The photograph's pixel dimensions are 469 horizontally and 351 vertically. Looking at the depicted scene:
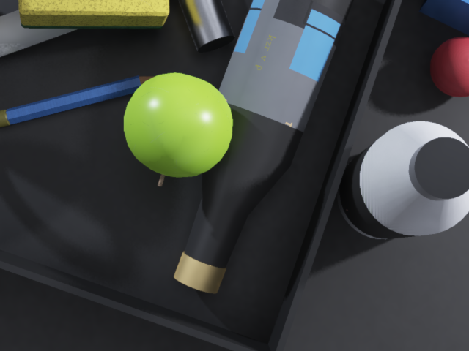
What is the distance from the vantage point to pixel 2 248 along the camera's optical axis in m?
0.551

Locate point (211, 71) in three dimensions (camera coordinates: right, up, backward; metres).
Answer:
(-0.016, 0.071, -0.564)

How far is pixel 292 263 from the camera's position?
0.551 metres

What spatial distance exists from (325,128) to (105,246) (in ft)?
0.552

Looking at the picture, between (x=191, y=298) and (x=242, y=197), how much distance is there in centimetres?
8.4

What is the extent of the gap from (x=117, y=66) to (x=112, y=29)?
0.026 metres

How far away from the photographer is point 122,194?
1.822ft

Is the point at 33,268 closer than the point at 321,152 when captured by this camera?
Yes

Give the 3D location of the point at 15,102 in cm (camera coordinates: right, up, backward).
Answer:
(-14.9, 5.0, -56.1)

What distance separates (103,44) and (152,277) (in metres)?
0.162

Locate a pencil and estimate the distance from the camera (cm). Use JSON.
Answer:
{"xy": [71, 100], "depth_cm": 55.1}

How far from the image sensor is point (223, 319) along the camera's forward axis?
1.796 ft

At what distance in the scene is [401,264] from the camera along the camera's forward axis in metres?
0.555

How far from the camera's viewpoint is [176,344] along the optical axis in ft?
1.800

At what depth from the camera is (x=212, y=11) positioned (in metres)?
0.542

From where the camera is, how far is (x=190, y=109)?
454 mm

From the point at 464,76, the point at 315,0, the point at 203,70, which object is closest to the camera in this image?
the point at 315,0
